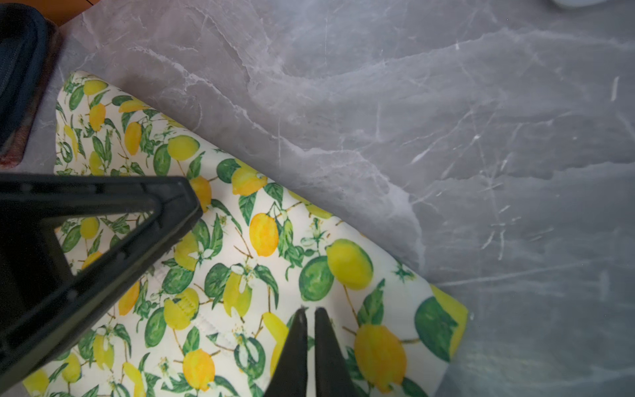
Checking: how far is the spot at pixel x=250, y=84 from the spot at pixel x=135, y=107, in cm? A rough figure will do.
Approx. 10 cm.
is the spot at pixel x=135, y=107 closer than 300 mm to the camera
Yep.
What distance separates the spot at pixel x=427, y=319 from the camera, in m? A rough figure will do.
Approx. 0.09 m.
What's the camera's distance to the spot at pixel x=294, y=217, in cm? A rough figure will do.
Approx. 12 cm.
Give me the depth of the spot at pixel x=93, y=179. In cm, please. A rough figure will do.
Approx. 8 cm.
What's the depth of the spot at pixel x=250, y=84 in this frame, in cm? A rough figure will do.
Approx. 18 cm.
